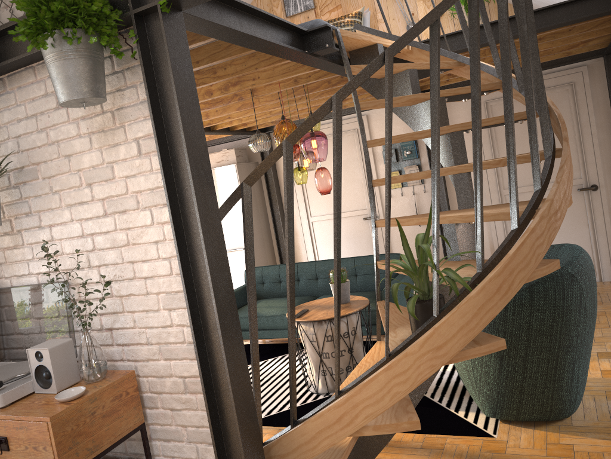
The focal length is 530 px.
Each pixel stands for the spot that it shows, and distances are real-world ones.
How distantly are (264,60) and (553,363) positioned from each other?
2.45 meters

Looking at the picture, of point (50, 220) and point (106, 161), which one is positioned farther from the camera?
point (50, 220)

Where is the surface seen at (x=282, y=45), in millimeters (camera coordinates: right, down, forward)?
(-121, -851, 2784)

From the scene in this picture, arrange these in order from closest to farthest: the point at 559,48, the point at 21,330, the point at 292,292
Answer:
1. the point at 292,292
2. the point at 21,330
3. the point at 559,48

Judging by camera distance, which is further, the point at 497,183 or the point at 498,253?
the point at 497,183

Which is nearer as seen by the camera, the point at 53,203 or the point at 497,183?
the point at 53,203

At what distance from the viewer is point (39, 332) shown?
2494mm

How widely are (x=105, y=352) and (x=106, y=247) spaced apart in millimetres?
480

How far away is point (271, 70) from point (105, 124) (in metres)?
1.84

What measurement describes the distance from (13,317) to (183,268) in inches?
45.0

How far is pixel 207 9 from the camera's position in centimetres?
229

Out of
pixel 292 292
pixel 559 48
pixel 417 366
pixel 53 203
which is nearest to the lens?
pixel 417 366

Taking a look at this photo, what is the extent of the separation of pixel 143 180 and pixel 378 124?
4769 millimetres

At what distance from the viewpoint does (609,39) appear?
15.3ft

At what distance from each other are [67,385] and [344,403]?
1.13 meters

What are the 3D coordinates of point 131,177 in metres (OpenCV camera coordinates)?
(-0.72, -0.12, 2.18)

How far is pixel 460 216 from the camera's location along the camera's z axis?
2554 mm

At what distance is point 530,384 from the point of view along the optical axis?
117 inches

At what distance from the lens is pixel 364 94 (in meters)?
5.66

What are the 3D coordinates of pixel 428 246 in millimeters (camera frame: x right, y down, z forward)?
(486, 156, 2084)

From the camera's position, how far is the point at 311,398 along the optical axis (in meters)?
4.00

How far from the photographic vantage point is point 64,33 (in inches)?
73.3

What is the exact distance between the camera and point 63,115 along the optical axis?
230 cm
